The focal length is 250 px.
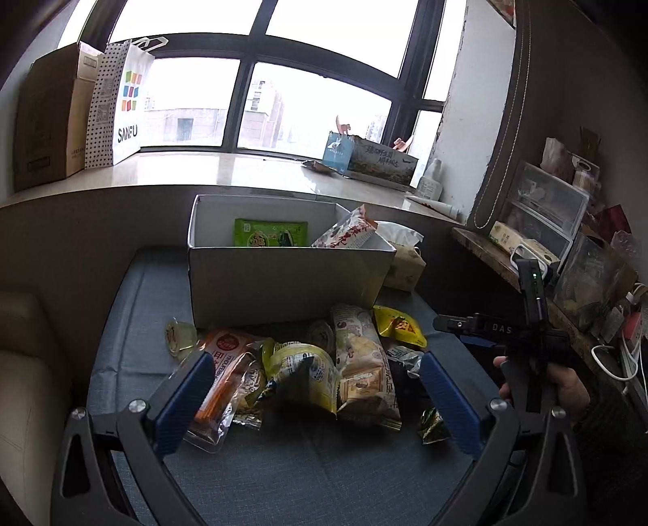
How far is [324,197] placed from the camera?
0.522 meters

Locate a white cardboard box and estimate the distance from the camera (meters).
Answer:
(284,279), 0.312 meters

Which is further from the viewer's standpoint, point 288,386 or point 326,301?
point 326,301

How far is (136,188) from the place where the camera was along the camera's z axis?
0.356 meters

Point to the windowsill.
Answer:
[203, 170]

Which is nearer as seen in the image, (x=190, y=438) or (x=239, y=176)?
(x=190, y=438)

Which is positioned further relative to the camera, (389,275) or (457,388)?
(389,275)

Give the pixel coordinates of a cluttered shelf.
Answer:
(547, 251)

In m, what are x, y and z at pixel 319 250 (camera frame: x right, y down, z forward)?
(0.000, -0.037, 0.308)

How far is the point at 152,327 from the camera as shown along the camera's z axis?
0.277 m

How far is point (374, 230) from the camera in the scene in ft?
1.284

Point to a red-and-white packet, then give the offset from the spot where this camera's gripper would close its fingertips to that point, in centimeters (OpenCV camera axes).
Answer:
(348, 233), offset (4.8, -11.4, 27.8)

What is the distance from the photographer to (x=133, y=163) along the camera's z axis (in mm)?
515

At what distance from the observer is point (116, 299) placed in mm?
294

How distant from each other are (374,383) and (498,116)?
2.935 ft

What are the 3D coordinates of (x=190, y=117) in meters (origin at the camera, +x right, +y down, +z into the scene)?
(-0.512, -0.648, 0.732)

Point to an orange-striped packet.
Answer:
(221, 372)

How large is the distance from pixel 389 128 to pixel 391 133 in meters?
0.031

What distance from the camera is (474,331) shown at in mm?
208

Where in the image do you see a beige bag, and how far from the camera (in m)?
[365,360], 0.264 m

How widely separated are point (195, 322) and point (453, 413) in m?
0.306

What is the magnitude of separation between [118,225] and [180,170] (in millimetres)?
202

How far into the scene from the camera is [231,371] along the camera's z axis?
0.751 feet
